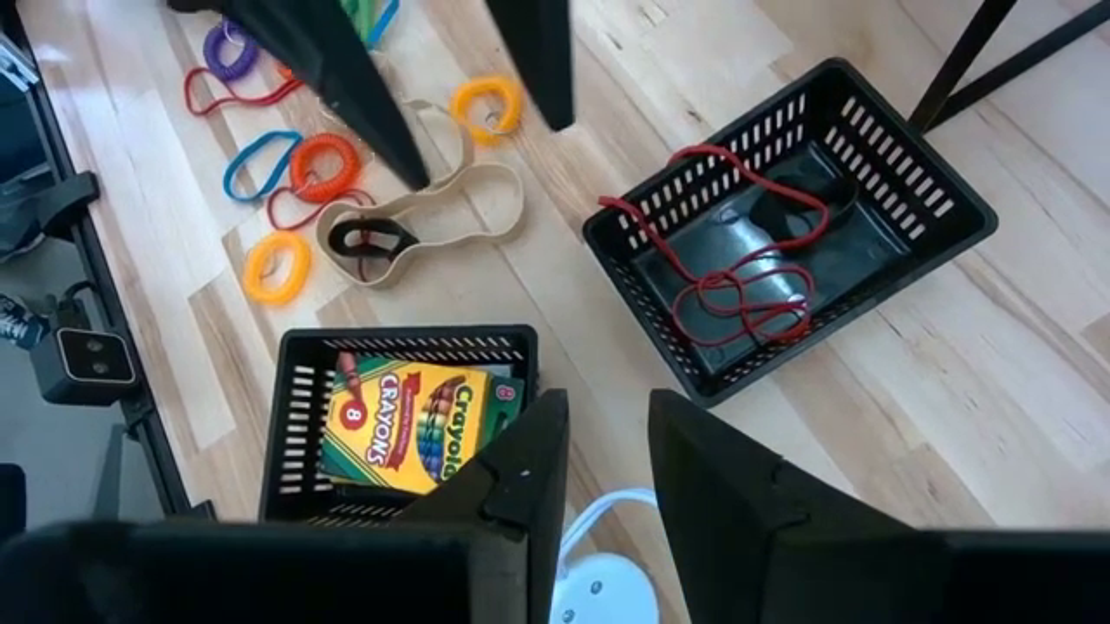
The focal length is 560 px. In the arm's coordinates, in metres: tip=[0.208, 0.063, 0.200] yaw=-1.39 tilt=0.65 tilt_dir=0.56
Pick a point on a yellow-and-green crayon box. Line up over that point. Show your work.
Yellow-and-green crayon box: pixel (418, 413)
Spot straight below the gripper: (680, 437)
Offset right in the image ≈ -0.140 m
Offset up in the image ≈ 0.012 m
Image right, in the arm's axes = (cos(yaw), sin(yaw)) = (cos(-1.39), sin(-1.39)) = (0.180, -0.984)
Image up, in the arm's axes = (-sin(yaw), cos(yaw)) = (0.984, 0.180)
Move = offset right × image right + offset up × image up = -0.140 × (0.180, -0.984) + 0.012 × (0.984, 0.180) = (-0.013, 0.140) m
Target = tip + move = (0.208, 0.063) + (-0.013, 0.140) = (0.195, 0.203) m
Distance to move = √((-0.013)² + 0.140²) = 0.141 m
Lined up to begin with (within 0.02 m)? 0.141 ≥ 0.02, so no
